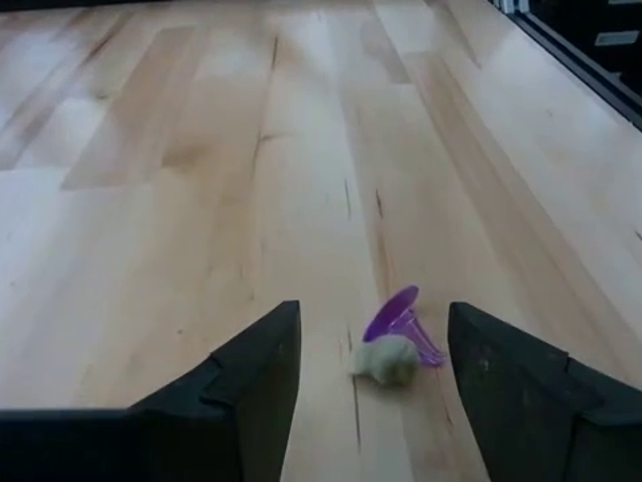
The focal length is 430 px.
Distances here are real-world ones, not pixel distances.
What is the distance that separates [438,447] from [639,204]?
0.429 feet

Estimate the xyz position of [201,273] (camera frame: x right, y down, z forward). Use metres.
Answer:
(-0.042, 0.012, 0.153)

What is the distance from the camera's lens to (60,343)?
5.34 inches

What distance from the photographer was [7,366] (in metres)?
0.131

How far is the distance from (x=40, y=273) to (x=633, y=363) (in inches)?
7.65

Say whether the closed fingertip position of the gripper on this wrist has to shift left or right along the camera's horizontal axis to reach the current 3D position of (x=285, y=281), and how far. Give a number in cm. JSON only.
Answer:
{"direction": "left", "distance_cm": 2.6}

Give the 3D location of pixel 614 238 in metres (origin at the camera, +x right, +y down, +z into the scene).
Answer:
(0.106, -0.001, 0.151)

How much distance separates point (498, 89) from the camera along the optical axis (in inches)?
9.52

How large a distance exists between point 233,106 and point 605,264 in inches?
7.75

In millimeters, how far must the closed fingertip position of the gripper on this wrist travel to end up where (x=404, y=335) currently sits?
16

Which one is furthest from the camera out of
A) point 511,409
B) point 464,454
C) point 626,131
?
point 626,131

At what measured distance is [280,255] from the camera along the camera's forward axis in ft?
0.516

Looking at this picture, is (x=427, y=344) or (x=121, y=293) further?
(x=121, y=293)

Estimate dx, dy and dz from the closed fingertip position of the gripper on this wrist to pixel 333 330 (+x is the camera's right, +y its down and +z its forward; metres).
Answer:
(-0.010, 0.007, 0.023)

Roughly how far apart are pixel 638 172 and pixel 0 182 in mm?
284

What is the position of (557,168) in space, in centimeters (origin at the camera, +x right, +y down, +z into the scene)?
(10.3, -3.2, 18.4)

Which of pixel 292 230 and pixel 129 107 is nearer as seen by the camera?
pixel 292 230

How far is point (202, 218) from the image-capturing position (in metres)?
0.175

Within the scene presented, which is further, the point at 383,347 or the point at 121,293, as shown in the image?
the point at 121,293

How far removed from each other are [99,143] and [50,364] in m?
0.131

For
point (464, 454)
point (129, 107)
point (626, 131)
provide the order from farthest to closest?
point (129, 107) → point (626, 131) → point (464, 454)

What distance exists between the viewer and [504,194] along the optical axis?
0.174 metres

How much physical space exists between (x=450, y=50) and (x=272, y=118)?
0.139m

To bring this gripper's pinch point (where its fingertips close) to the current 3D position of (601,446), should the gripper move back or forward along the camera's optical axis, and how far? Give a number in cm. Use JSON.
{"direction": "back", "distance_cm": 5.6}

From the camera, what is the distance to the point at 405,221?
0.543 ft

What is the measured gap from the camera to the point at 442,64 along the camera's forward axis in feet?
0.889

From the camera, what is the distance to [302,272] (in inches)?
5.92
